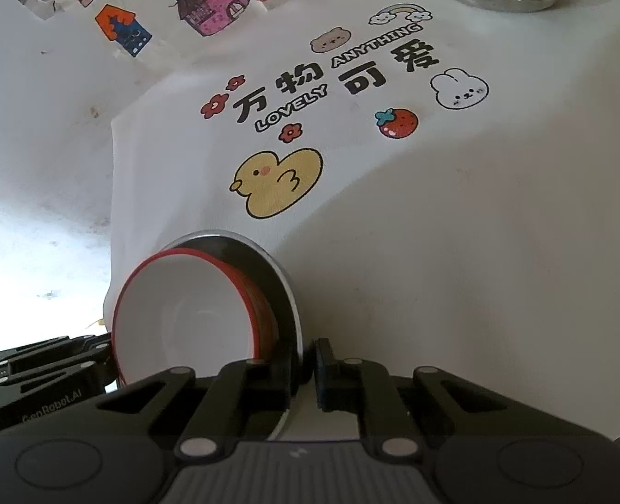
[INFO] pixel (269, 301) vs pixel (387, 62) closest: Pixel (269, 301)
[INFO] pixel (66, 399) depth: 11.3 cm
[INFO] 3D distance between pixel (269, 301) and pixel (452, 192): 12.2 cm
